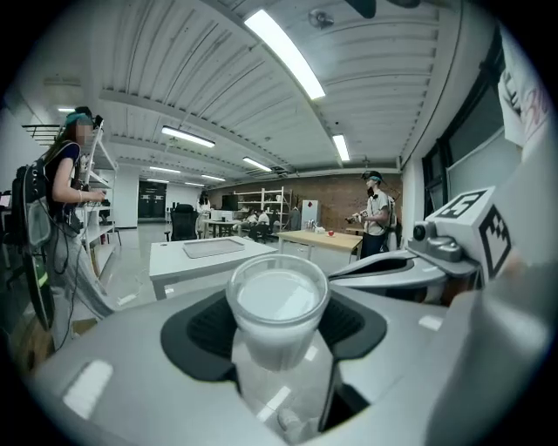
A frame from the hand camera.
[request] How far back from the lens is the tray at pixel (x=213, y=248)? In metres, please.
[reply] That's 0.766 metres.
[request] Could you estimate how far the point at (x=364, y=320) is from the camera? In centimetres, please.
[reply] Its depth is about 5.9 centimetres.
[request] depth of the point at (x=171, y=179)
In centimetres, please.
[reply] Estimated at 443.9 centimetres.
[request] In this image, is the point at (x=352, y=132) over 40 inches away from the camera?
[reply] yes
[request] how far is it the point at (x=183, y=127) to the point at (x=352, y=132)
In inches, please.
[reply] My estimate is 138.2 inches.
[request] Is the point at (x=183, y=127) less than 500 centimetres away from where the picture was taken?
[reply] yes
